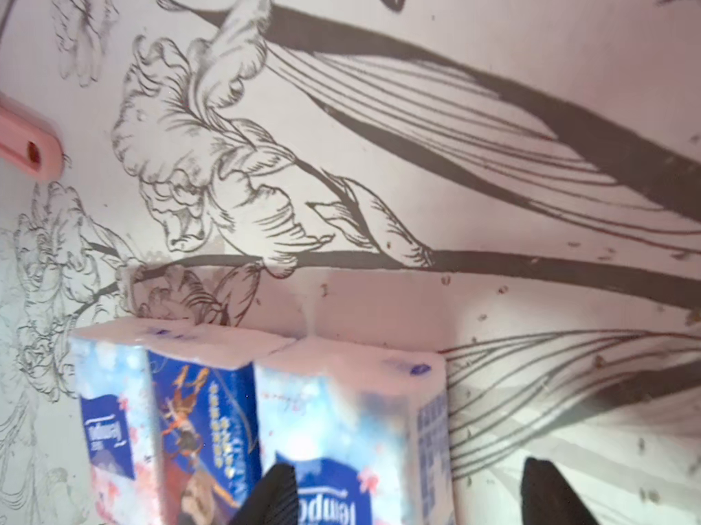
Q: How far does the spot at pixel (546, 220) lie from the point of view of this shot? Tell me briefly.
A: 10.6 centimetres, roughly.
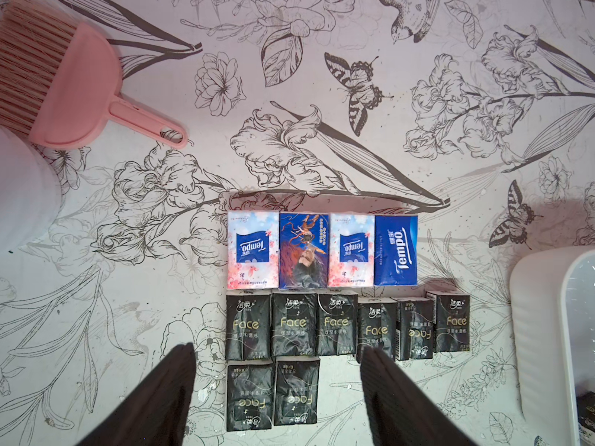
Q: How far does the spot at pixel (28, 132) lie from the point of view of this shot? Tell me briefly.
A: 22.2 centimetres, roughly.
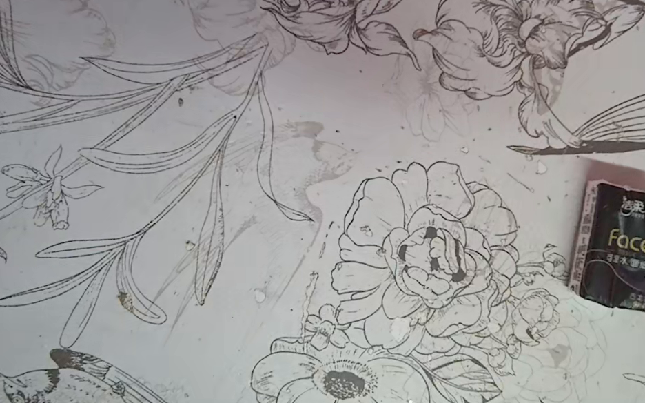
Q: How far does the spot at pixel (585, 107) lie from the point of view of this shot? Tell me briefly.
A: 25.2 centimetres, roughly.
